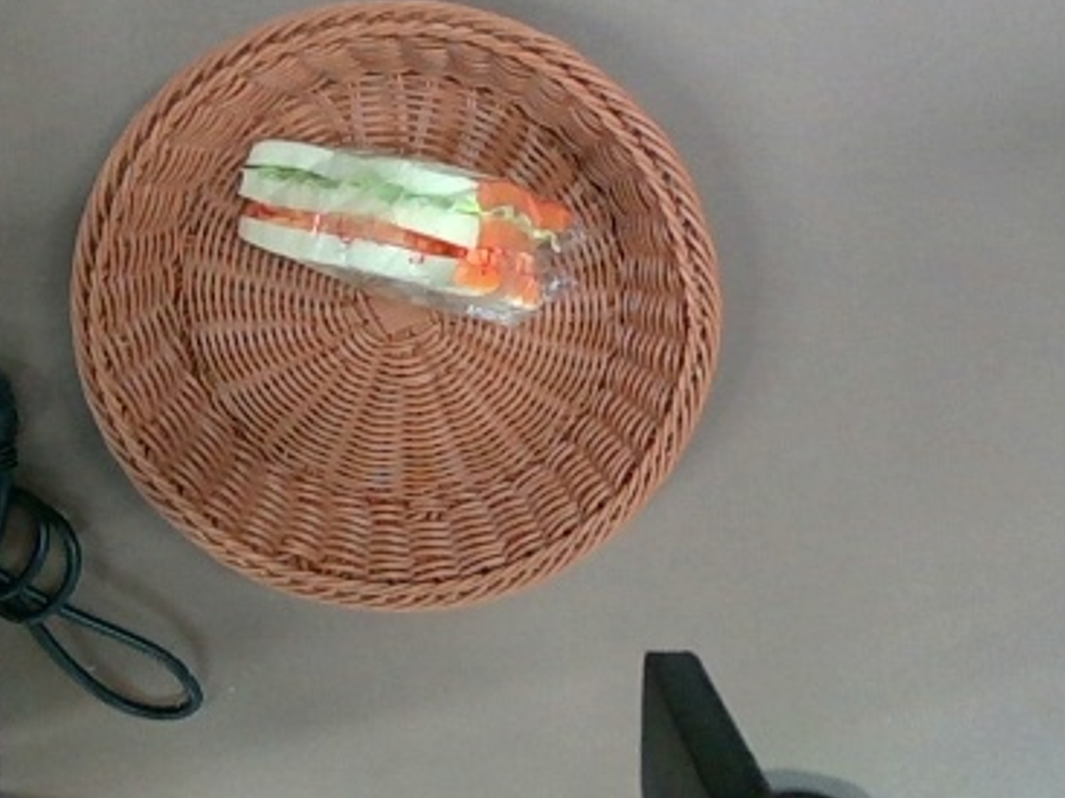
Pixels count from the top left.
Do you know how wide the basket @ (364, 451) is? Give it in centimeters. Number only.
29.1
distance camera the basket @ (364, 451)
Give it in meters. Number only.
0.569
